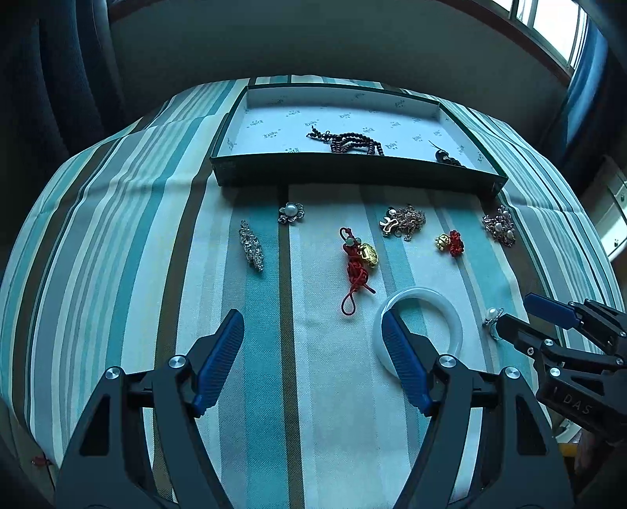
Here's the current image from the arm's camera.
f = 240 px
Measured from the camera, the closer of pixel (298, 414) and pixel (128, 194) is pixel (298, 414).
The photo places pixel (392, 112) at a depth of 33 centimetres.
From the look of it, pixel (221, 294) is 16 centimetres from the camera.
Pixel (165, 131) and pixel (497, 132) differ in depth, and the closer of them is pixel (165, 131).
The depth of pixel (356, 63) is 59 centimetres.
